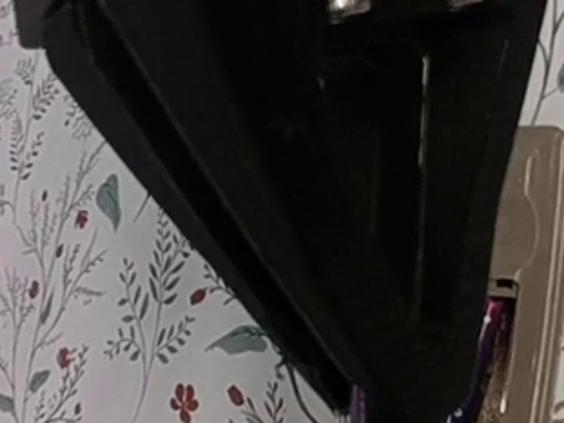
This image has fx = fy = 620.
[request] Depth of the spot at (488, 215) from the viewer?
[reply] Close to 3.5 inches.
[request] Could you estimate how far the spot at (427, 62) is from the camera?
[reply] Somewhere near 3.5 inches.
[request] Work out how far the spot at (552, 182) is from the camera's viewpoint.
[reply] Around 7.2 inches.
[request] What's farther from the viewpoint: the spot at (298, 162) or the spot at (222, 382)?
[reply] It's the spot at (222, 382).
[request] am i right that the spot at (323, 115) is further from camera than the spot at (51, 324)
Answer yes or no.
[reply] no
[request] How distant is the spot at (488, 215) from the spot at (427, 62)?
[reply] 1.0 inches
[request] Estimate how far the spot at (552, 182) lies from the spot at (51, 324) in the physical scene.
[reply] approx 10.8 inches
